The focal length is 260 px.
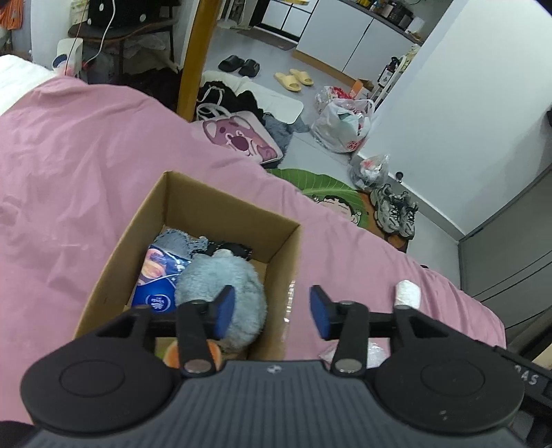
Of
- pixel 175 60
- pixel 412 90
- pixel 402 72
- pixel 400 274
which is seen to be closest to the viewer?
pixel 400 274

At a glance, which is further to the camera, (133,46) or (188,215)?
(133,46)

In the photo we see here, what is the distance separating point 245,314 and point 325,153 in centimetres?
120.5

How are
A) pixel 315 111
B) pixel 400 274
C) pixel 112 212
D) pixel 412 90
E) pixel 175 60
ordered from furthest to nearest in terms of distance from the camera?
pixel 315 111, pixel 175 60, pixel 412 90, pixel 400 274, pixel 112 212

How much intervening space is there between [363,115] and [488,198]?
0.864m

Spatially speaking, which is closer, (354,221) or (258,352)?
(258,352)

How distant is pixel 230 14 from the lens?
2010 millimetres

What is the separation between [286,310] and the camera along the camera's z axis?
203 millimetres

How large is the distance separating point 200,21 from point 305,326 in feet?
2.790

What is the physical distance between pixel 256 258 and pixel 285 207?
0.101 metres

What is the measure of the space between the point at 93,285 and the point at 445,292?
0.570m

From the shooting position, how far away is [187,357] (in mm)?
63

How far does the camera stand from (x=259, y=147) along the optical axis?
3.269 ft

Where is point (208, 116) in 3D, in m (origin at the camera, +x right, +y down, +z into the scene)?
(-0.284, -0.496, 1.031)

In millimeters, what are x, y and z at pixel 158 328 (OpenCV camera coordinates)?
(-45, 39, 88)

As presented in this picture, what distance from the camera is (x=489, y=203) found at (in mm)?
1075

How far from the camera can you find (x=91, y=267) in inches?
9.38

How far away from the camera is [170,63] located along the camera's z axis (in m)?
1.089

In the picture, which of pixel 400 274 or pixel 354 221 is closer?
pixel 400 274

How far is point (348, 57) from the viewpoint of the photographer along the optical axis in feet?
5.932

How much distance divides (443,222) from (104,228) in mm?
1611

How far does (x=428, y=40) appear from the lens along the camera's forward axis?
2.617 feet

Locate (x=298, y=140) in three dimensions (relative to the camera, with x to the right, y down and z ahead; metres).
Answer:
(0.133, -0.456, 1.257)
